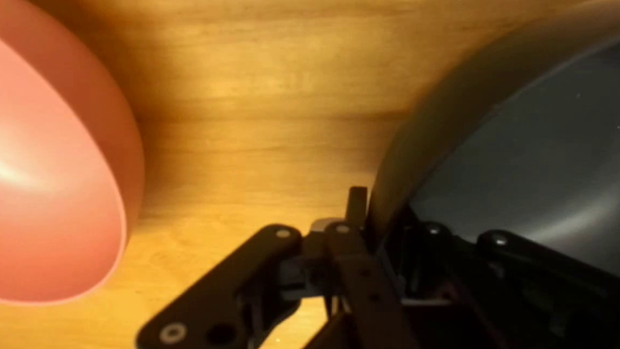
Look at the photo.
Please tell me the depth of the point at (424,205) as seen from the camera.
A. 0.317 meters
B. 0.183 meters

B

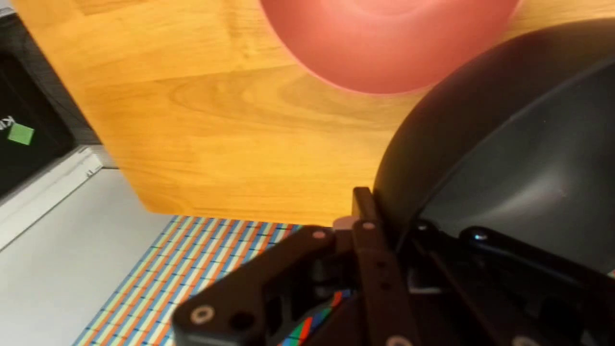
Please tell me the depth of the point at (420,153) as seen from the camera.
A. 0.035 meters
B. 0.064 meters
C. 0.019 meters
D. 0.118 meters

D

